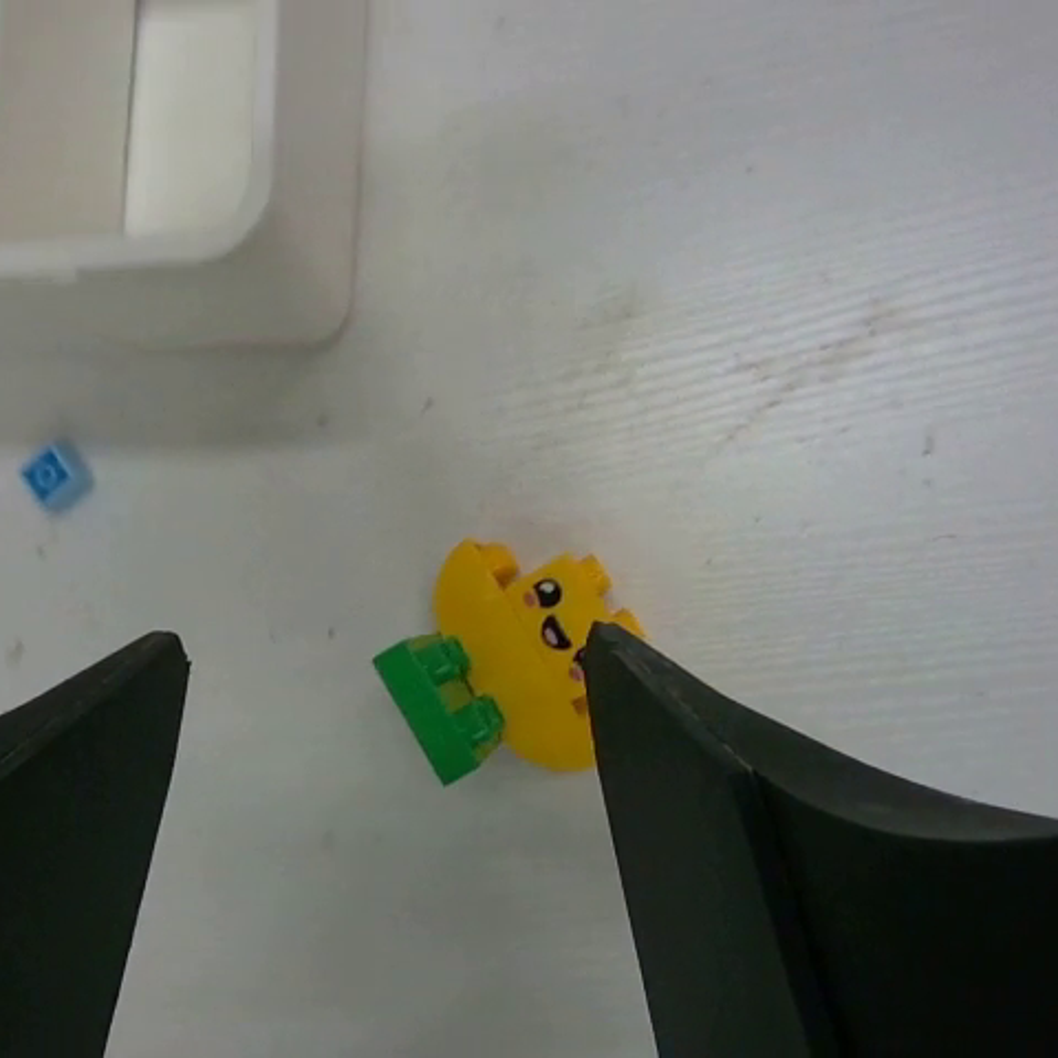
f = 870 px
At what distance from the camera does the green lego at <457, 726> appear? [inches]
7 inches
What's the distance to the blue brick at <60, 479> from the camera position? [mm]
275 millimetres
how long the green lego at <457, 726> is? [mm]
30 millimetres
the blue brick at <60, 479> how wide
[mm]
18 millimetres
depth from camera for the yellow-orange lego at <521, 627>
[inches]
8 inches
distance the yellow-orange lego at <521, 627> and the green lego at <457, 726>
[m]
0.04 metres
